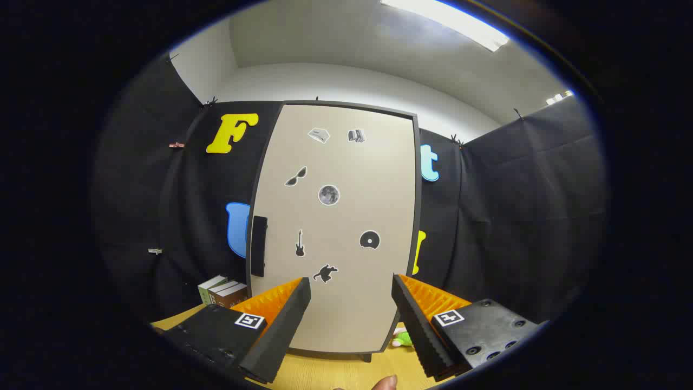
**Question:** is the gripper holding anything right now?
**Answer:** No, it's empty.

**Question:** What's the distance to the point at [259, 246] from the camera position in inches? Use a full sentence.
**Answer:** The camera is separated from the point at [259, 246] by 12.8 inches.

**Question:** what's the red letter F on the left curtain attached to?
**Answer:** The letter F is yellow, not red, and it's on the black curtain.

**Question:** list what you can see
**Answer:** A pale board with black-and-white cutouts, big colored letters, black curtains, a ceiling light, some books or boxes, a wooden table, and two gripper fingers with orange parts.

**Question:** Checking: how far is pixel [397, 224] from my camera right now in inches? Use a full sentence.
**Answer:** In this image, the depth of pixel [397, 224] is roughly 14.4 inches.

